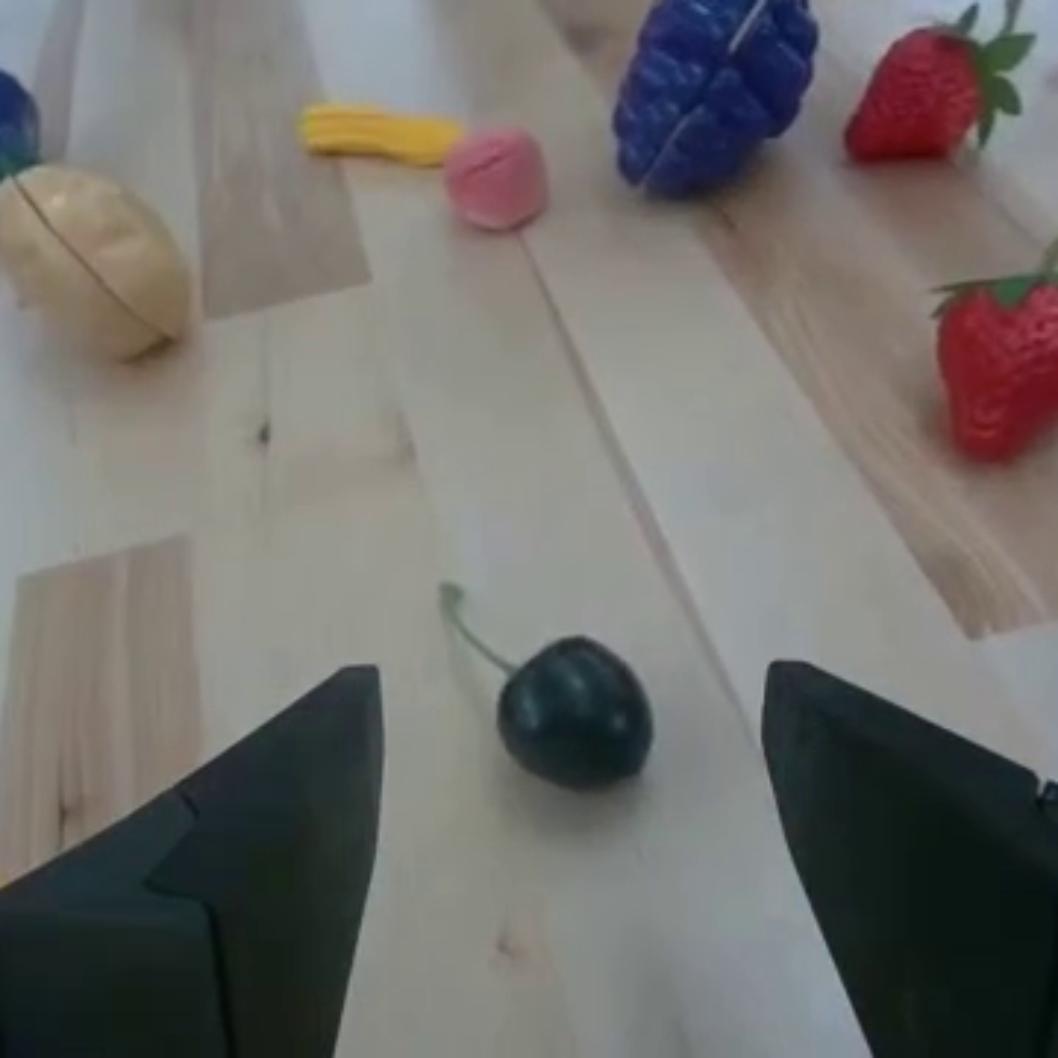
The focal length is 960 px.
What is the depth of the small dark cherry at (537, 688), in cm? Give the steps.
Actual size ~ 2.1 cm
Endpoints: (510, 757), (558, 637)
Apparent size = sqrt((558 - 510)**2 + (757 - 637)**2) = 129 px
Depth = focal length * actual size / apparent size = 960 * 2.1 / 129 = 15.6 cm
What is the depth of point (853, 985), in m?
0.087
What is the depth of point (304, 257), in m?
0.271
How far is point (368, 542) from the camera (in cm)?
20.2
